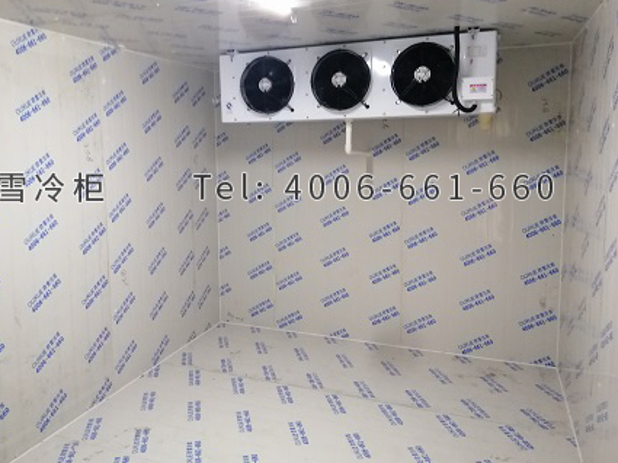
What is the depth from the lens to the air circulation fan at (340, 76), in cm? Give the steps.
Edges: (340, 48), (340, 111)
Actual size across the view ≈ 35.6 cm
Size in the image = 111 - 48 = 63 px
Focal length ≈ 550 px
Distance = focal length × actual size / size in the image = 550 × 35.6 / 63 = 310.8 cm
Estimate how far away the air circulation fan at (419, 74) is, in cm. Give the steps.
Edges: (390, 75), (456, 74)
Actual size across the view ≈ 35.1 cm
Size in the image = √((456 - 390)² + (75 - 74)²) = 66 px
Distance = focal length × actual size / size in the image = 550 × 35.1 / 66 = 292.5 cm
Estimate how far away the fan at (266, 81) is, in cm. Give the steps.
Edges: (266, 55), (266, 114)
Actual size across the view ≈ 35.7 cm
Size in the image = 114 - 55 = 59 px
Distance = focal length × actual size / size in the image = 550 × 35.7 / 59 = 332.8 cm
